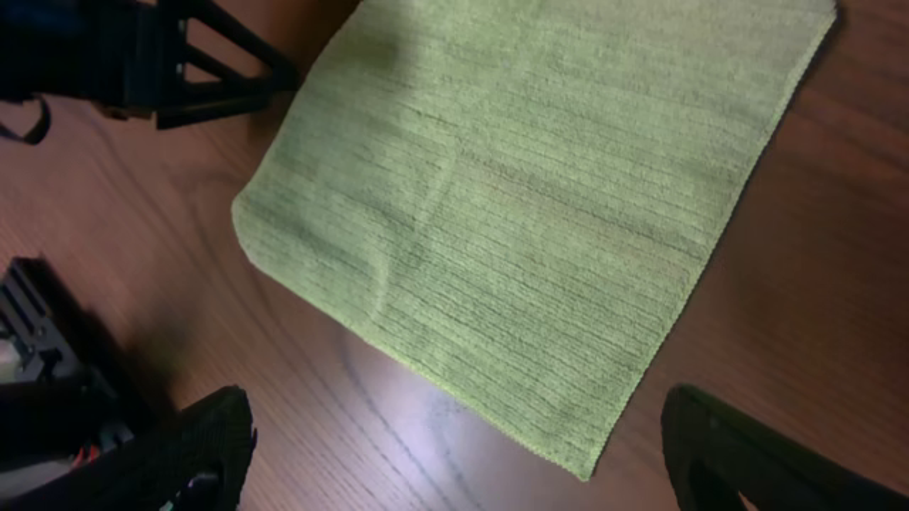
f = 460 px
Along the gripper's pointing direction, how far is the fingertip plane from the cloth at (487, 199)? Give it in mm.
About 204 millimeters.

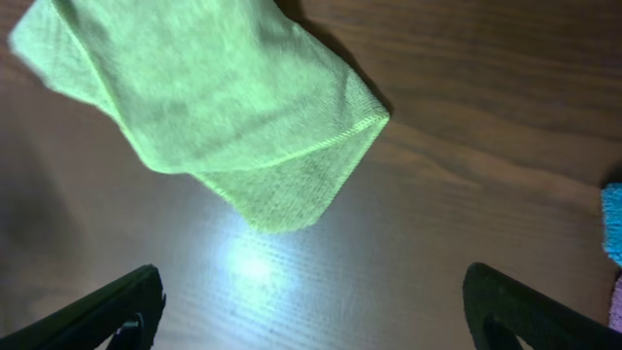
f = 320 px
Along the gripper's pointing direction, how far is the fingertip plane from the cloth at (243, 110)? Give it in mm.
About 162 millimeters.

